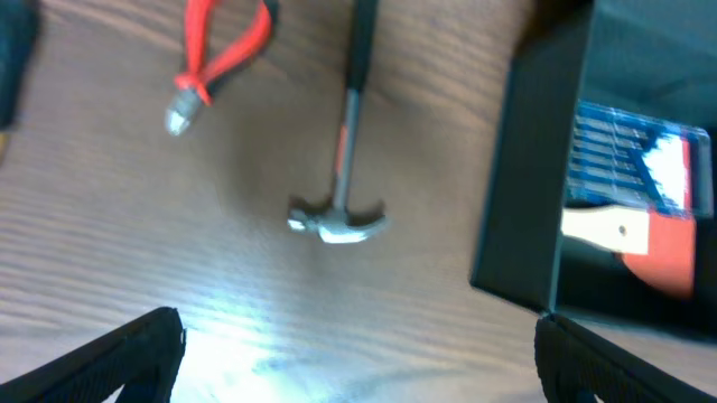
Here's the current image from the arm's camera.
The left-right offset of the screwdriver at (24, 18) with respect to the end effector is 188 mm left.
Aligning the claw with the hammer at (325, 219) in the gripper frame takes 23 mm left and 43 mm down.
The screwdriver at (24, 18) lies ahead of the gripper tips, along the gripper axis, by 156 mm.
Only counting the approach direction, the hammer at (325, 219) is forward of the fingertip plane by 137 mm.
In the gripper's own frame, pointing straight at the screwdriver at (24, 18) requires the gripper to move up.
